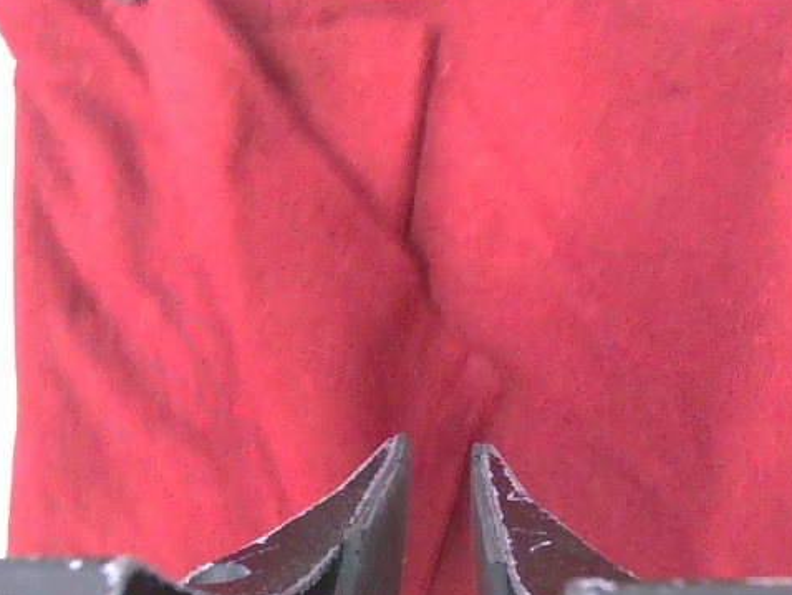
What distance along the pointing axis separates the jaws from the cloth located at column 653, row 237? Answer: 0.083 m
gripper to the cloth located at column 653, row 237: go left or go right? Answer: right
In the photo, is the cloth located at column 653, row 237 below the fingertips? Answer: no
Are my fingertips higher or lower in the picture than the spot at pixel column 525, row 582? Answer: higher
